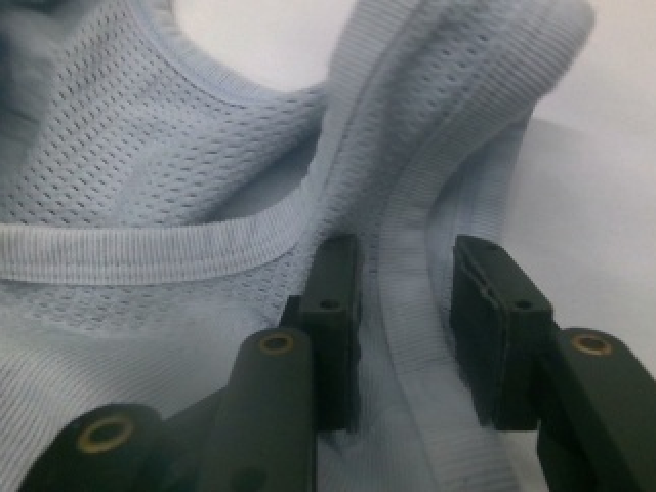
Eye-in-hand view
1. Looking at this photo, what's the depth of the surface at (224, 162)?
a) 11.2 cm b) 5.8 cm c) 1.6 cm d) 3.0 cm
a
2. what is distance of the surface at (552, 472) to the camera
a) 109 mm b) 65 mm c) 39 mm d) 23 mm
b
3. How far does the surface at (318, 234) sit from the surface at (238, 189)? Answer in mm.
30 mm.
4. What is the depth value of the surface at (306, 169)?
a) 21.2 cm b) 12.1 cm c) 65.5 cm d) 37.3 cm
b
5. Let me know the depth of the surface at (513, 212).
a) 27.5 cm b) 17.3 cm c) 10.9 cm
c
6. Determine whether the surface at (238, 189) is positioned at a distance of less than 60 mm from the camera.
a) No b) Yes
a
